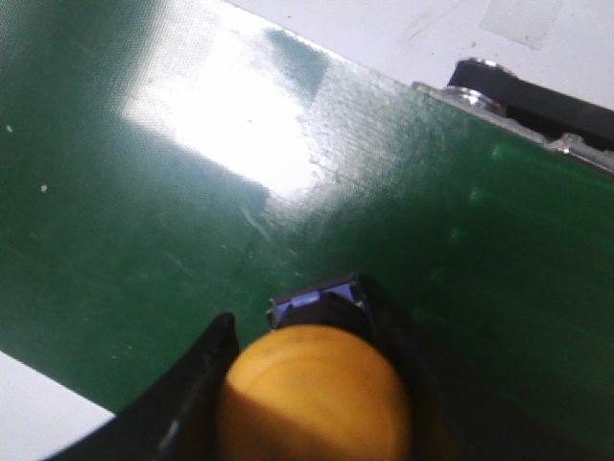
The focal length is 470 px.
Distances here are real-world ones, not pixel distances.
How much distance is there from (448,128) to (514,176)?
1.05 inches

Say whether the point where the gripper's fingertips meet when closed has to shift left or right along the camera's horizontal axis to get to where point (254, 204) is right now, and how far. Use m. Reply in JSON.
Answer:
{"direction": "left", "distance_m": 0.020}

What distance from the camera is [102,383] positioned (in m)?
0.171

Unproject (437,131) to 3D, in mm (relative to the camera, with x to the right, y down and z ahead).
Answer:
(45, -29, 158)

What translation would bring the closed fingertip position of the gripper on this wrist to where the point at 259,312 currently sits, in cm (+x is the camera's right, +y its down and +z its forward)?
(-1.9, 0.1, 4.9)

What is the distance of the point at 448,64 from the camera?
0.737 ft

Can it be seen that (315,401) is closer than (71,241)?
Yes

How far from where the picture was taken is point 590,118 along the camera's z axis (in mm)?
166

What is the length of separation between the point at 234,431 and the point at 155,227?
10.1cm

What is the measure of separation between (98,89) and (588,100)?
0.211 metres

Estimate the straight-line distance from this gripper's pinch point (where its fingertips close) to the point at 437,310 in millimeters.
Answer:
60

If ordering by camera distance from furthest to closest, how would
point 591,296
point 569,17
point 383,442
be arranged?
point 569,17, point 591,296, point 383,442

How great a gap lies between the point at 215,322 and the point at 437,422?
2.15 inches

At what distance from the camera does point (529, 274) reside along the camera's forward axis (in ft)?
0.512

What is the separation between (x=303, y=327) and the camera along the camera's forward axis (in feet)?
0.306

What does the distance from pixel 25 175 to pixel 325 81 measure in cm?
11.4

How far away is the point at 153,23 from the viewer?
0.552 feet

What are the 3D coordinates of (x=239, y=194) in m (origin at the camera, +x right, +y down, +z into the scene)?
(-0.023, -0.009, 0.166)

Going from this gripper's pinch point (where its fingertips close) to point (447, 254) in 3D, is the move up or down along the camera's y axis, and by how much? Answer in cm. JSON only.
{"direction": "up", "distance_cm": 2.0}

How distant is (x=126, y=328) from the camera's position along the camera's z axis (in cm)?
17.0

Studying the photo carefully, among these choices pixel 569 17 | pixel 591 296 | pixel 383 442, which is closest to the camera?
pixel 383 442

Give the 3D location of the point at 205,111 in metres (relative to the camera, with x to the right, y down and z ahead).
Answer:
(-0.034, -0.038, 0.166)

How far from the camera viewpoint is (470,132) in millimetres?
157

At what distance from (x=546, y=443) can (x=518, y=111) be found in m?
0.143

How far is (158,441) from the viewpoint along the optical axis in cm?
6.5

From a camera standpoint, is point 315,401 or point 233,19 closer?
point 315,401

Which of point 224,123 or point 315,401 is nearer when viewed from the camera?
point 315,401
